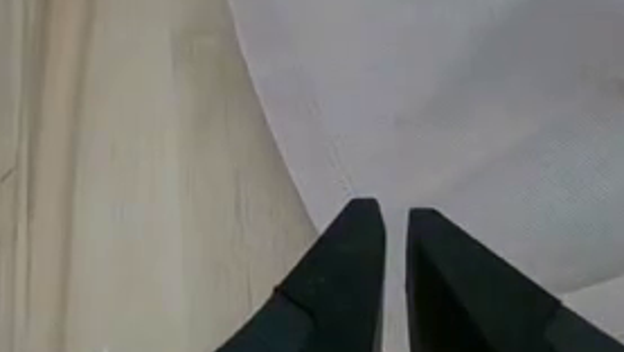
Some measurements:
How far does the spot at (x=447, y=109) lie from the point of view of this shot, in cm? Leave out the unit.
18.1

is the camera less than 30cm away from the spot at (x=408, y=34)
Yes

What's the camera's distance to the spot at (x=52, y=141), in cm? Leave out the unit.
20.7

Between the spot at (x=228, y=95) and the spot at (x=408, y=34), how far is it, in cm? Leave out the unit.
5.5

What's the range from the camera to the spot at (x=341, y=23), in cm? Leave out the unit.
18.7

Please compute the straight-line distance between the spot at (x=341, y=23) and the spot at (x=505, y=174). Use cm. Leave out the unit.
5.6

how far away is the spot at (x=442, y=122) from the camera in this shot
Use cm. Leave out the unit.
18.1

